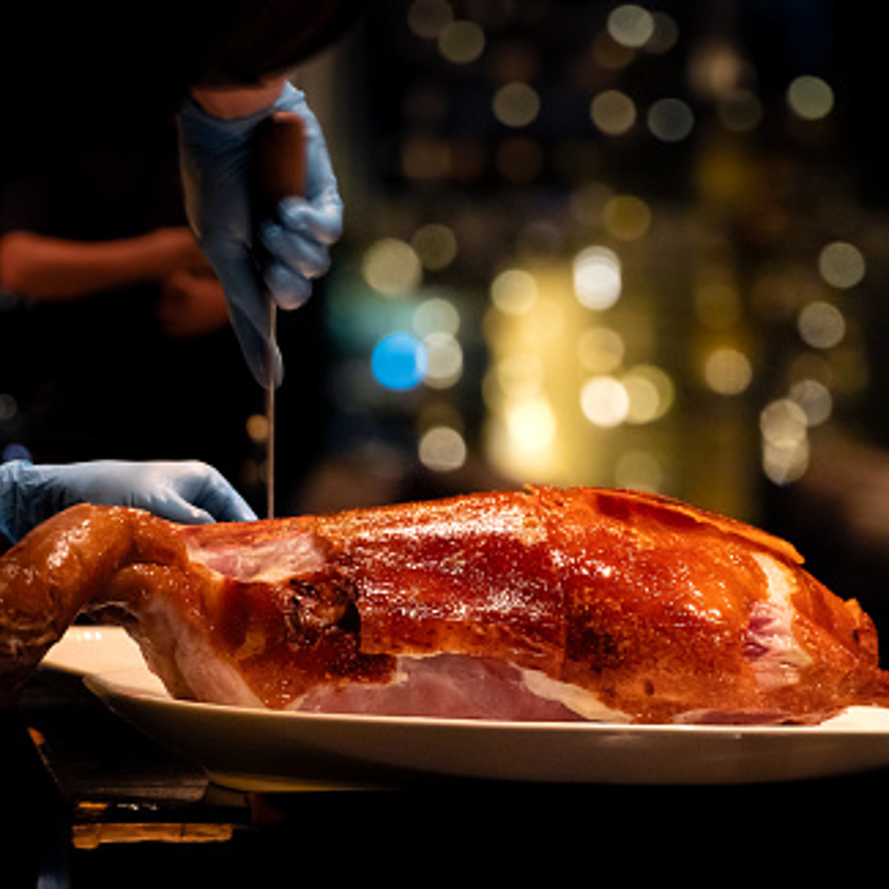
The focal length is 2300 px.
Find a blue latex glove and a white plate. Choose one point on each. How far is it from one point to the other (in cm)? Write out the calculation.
Blue latex glove: pixel (236, 222), depth ≈ 135.9 cm
White plate: pixel (532, 745), depth ≈ 99.5 cm
Gap in the image plane ≈ 30.5 cm
Depth gap = 135.9 - 99.5 = 36.4 cm
Straight-line distance = √(gap in the image plane² + depth gap²) = √(30.5² + 36.4²) = 47.5 cm
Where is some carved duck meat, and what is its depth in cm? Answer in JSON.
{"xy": [444, 611], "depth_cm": 112.7}
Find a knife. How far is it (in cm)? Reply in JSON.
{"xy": [263, 206], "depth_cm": 135.4}
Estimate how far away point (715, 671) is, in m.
1.134
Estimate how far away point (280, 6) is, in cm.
104.2
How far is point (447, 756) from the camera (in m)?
1.002
